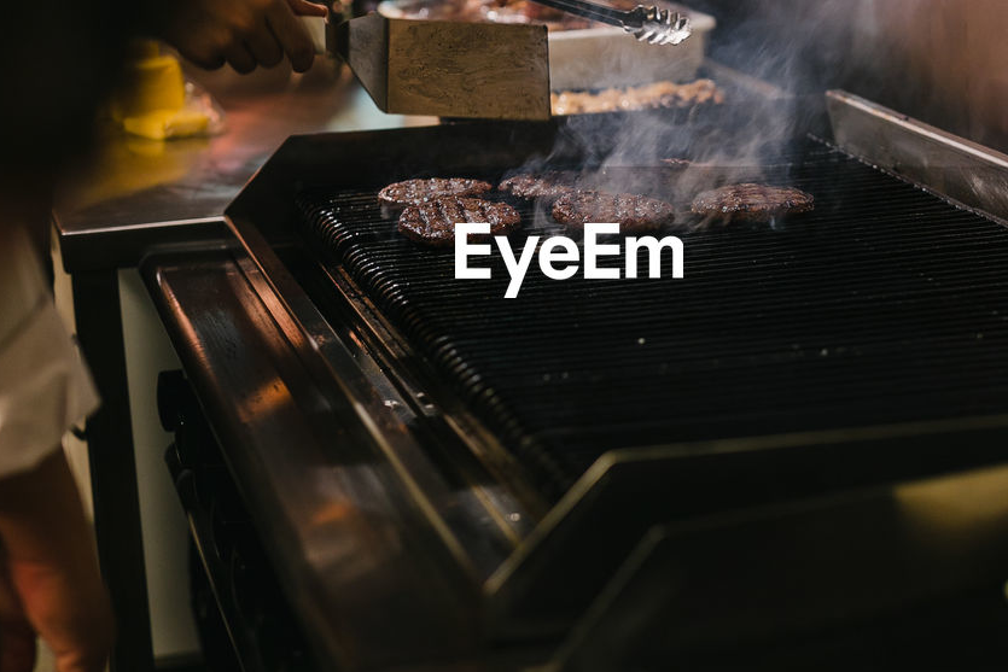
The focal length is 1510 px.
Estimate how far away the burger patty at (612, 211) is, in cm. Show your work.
Endpoints: (551, 205), (673, 217)
Actual size ≈ 14.8 cm
Size in the image = sqrt((673 - 551)^2 + (217 - 205)^2) = 123 px
Depth = focal length * actual size / size in the image = 1510 * 14.8 / 123 = 181.7 cm
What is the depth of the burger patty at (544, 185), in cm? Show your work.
Endpoints: (498, 187), (578, 186)
Actual size ≈ 10.6 cm
Size in the image = sqrt((578 - 498)^2 + (187 - 186)^2) = 80 px
Depth = focal length * actual size / size in the image = 1510 * 10.6 / 80 = 200.1 cm
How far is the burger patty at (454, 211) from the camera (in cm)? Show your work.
Endpoints: (398, 230), (517, 210)
Actual size ≈ 14.3 cm
Size in the image = sqrt((517 - 398)^2 + (230 - 210)^2) = 121 px
Depth = focal length * actual size / size in the image = 1510 * 14.3 / 121 = 178.5 cm
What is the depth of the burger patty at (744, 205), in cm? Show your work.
Endpoints: (689, 206), (813, 200)
Actual size ≈ 15.0 cm
Size in the image = sqrt((813 - 689)^2 + (206 - 200)^2) = 124 px
Depth = focal length * actual size / size in the image = 1510 * 15.0 / 124 = 182.7 cm
